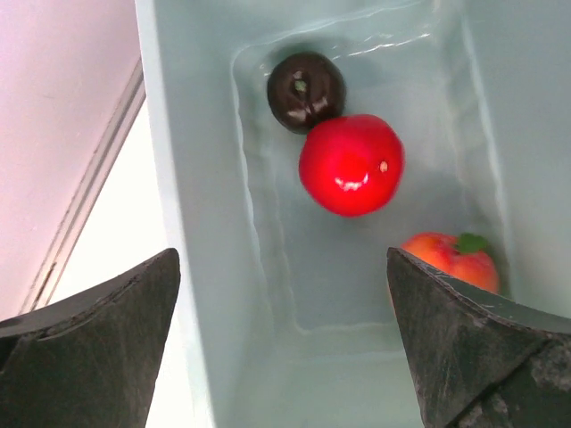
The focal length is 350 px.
How far does the camera sit from pixel (79, 156)?
The camera is 0.391 metres from pixel (79, 156).
Which of the two, pixel (10, 178) or the red apple located at (350, 164), is further from the camera?
pixel (10, 178)
What distance is there between the orange peach located at (450, 259) and the teal bin located at (205, 222)?
approx 0.160 metres
Guess how far pixel (322, 402) is from the lens.
0.210 metres, roughly.
What distance separates the teal bin located at (205, 222) from the camera?
The teal bin located at (205, 222) sits about 0.206 metres away.
i need the depth for the orange peach located at (450, 259)
Close to 0.229 metres.
What's the camera's distance to pixel (256, 273)?
It's about 0.276 metres away.
Distance from pixel (79, 156) to the red apple located at (350, 164)?
Around 0.322 metres, point to point.
